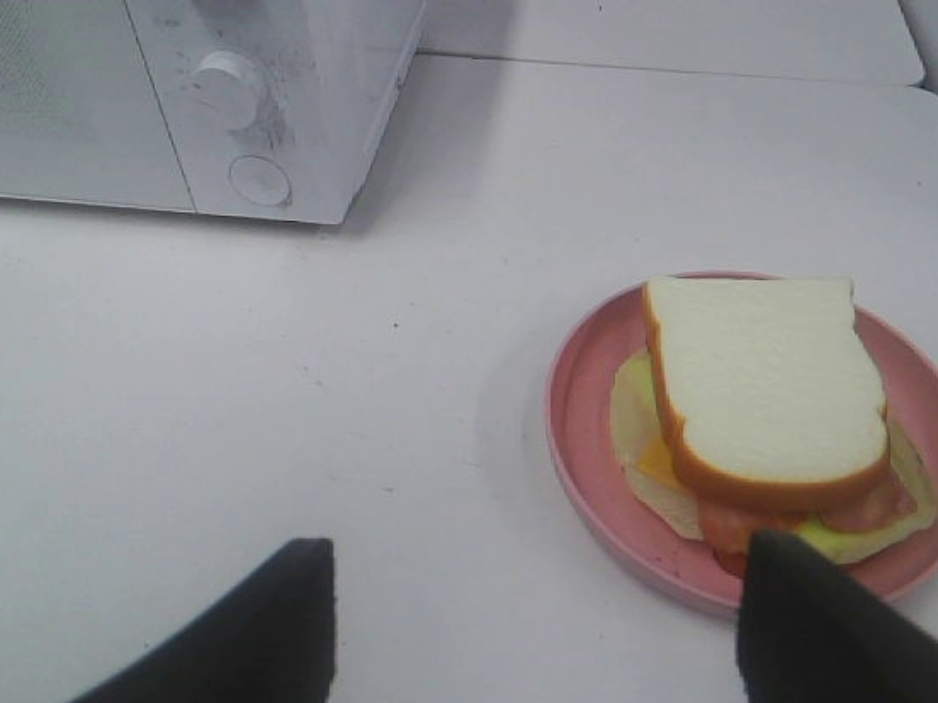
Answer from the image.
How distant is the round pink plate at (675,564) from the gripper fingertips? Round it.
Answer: 28cm
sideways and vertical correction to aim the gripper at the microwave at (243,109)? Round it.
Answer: 15cm to the left / 4cm up
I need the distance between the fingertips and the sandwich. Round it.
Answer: 28cm
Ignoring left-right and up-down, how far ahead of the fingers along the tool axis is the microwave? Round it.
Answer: 37cm
